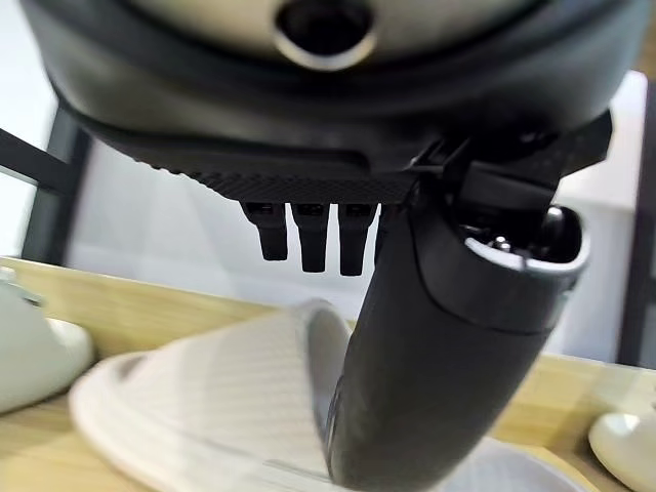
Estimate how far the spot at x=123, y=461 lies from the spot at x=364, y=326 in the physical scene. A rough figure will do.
14cm.
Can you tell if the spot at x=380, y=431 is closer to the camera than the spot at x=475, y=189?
No.
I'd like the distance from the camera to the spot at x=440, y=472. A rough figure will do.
8cm.
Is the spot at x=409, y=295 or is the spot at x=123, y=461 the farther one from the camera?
The spot at x=123, y=461.
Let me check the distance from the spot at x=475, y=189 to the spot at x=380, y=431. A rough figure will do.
6cm.
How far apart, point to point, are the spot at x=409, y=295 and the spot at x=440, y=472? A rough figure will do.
6cm.
